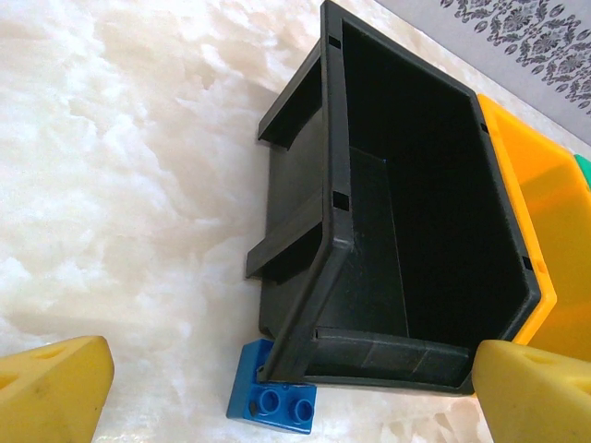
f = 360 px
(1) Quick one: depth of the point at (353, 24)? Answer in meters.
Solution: 0.189
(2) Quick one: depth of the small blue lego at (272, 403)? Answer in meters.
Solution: 0.146
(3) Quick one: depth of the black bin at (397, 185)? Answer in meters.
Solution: 0.267
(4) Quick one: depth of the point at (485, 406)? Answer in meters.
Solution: 0.089
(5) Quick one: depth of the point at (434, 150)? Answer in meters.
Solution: 0.244
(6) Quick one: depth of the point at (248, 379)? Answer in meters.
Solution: 0.150
